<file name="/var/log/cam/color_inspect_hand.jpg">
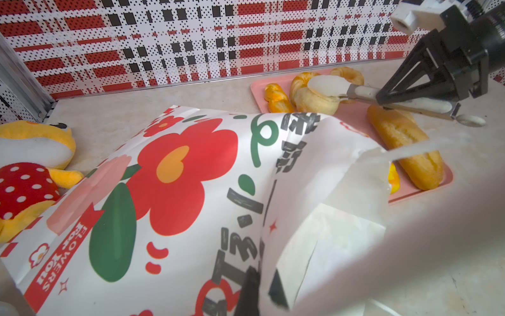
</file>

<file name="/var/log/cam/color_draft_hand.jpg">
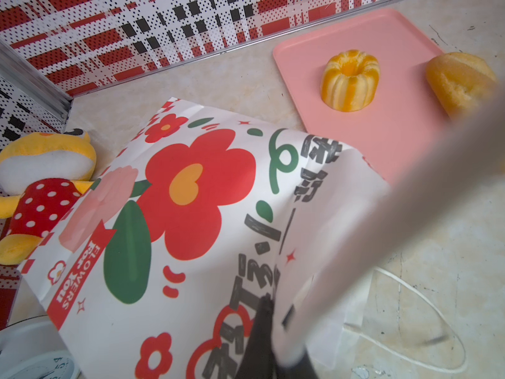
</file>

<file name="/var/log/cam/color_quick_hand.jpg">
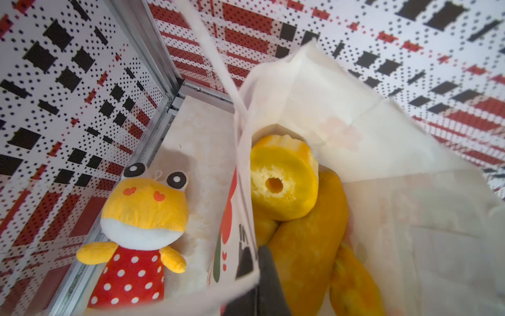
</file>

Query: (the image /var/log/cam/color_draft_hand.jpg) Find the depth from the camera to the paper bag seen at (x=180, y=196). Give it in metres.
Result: From where the picture was taken, the paper bag seen at (x=180, y=196) is about 0.157m away.
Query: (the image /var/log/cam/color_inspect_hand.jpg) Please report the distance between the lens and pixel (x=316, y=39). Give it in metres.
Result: Pixel (x=316, y=39) has a depth from the camera of 0.615m.
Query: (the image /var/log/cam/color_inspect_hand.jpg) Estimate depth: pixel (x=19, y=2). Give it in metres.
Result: The camera's distance to pixel (x=19, y=2) comes out to 0.420m.
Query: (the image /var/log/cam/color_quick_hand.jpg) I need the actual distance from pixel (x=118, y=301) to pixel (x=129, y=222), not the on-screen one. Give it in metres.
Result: Pixel (x=118, y=301) and pixel (x=129, y=222) sit about 0.095m from each other.
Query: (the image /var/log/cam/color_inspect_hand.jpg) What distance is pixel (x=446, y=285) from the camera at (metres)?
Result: The camera is separated from pixel (x=446, y=285) by 0.250m.
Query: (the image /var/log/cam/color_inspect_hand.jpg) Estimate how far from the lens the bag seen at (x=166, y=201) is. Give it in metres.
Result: Seen from the camera, the bag seen at (x=166, y=201) lies at a depth of 0.132m.
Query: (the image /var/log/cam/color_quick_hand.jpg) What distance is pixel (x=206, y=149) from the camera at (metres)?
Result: Pixel (x=206, y=149) is at a depth of 0.350m.
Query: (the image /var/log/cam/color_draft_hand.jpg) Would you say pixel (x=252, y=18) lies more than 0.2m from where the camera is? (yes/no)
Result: Yes.
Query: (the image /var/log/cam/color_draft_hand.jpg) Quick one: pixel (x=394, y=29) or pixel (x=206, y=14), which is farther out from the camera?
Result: Depth comparison of pixel (x=206, y=14) and pixel (x=394, y=29): the farther is pixel (x=206, y=14).
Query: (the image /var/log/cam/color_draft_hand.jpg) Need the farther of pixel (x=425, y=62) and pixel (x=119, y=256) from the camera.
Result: Seen from the camera, of pixel (x=425, y=62) and pixel (x=119, y=256) the further one is pixel (x=425, y=62).
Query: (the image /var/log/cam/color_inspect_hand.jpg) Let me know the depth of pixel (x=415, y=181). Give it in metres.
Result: Relative to the camera, pixel (x=415, y=181) sits at a depth of 0.328m.
